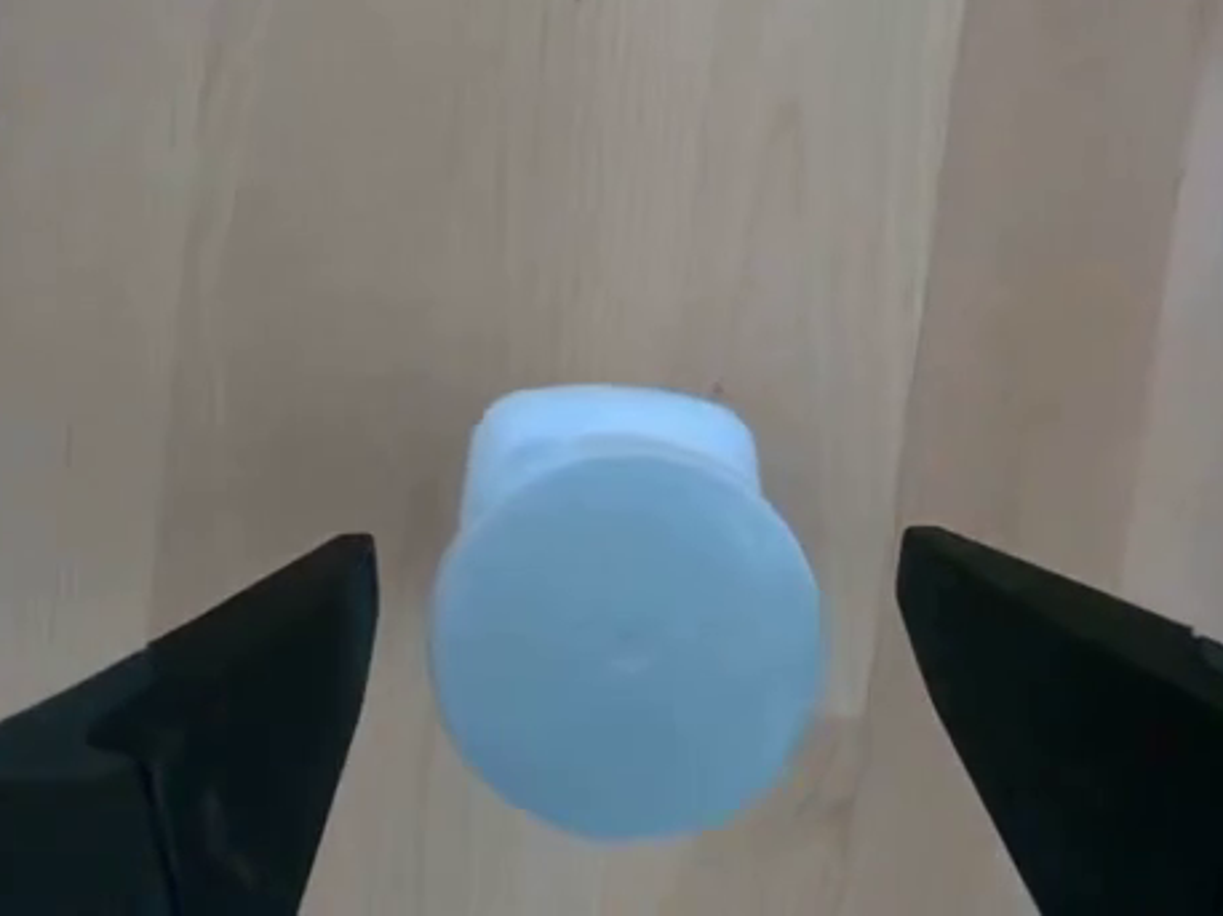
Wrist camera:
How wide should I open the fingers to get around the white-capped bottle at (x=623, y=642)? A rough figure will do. Maybe 4 cm.
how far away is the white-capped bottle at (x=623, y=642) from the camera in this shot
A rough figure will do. I'd say 8 cm.
